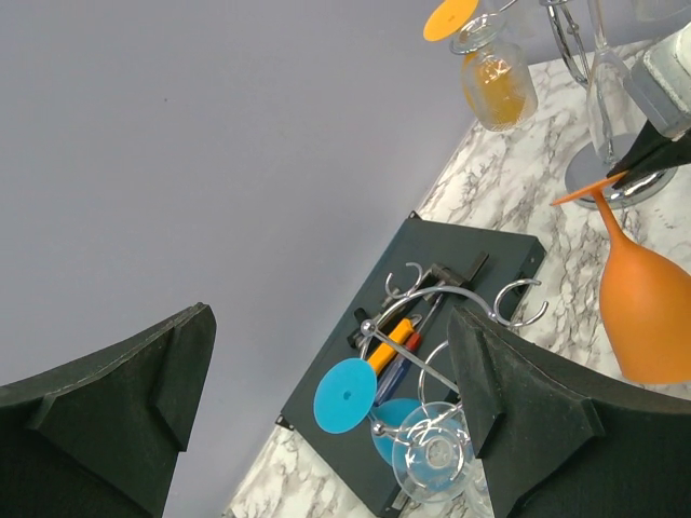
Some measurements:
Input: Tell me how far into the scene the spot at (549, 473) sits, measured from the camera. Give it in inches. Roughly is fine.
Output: 3
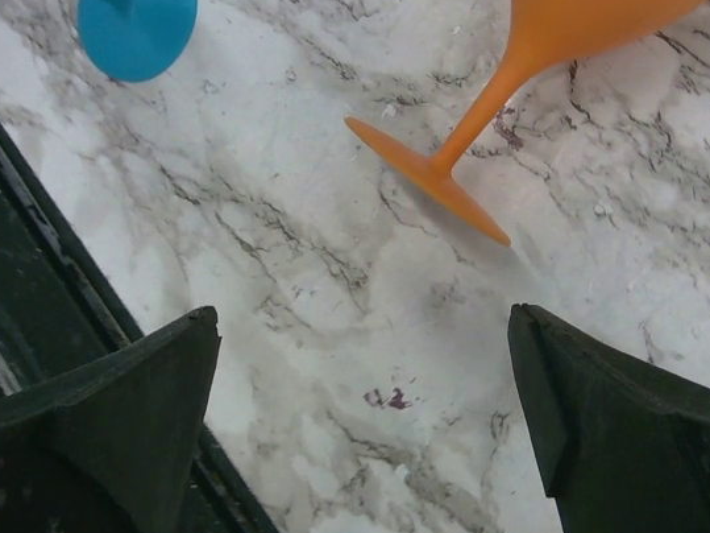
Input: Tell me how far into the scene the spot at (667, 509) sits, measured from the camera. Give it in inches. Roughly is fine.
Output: 3
